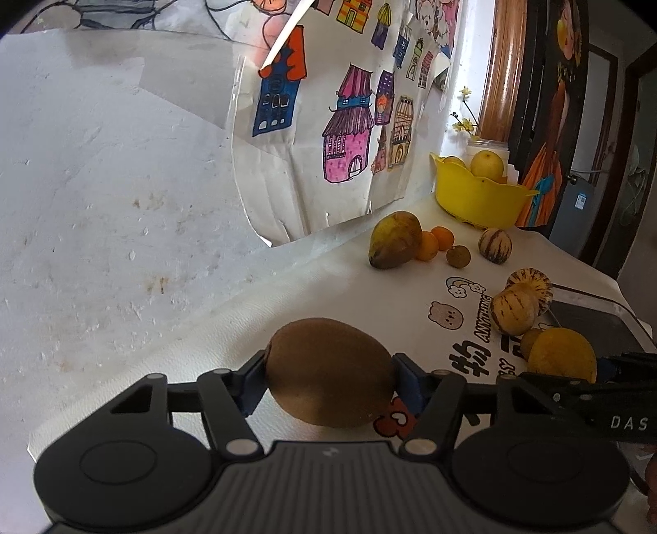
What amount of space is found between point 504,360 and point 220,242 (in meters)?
0.225

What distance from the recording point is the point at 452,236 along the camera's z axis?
0.365 m

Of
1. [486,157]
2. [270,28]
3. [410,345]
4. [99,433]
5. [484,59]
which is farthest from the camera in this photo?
[484,59]

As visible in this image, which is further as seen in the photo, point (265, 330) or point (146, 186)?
point (265, 330)

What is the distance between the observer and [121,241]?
4.83 inches

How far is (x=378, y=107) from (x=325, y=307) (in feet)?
0.665

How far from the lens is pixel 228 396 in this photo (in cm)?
8.5

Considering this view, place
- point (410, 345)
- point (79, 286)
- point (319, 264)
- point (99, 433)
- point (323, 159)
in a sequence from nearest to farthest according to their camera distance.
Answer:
point (99, 433) < point (79, 286) < point (410, 345) < point (323, 159) < point (319, 264)

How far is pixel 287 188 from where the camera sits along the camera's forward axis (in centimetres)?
19.5

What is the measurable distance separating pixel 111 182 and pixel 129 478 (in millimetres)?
123

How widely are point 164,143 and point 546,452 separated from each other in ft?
0.598

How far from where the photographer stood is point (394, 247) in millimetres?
284

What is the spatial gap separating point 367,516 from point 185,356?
14.8 centimetres

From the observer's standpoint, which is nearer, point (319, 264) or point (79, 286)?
point (79, 286)

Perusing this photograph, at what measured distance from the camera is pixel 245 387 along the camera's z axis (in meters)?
0.104

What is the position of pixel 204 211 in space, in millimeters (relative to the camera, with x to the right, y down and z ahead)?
(-74, -42, 163)

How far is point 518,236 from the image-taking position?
51.5cm

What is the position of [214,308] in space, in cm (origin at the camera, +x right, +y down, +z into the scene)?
(-7.9, 1.7, 19.7)

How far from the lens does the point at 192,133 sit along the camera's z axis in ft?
0.433

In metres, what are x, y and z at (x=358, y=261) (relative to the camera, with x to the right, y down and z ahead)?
(0.027, -0.022, 0.300)

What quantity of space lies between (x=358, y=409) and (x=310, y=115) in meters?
0.193

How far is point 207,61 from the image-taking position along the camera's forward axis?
115 mm

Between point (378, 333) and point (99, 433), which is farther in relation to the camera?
point (378, 333)
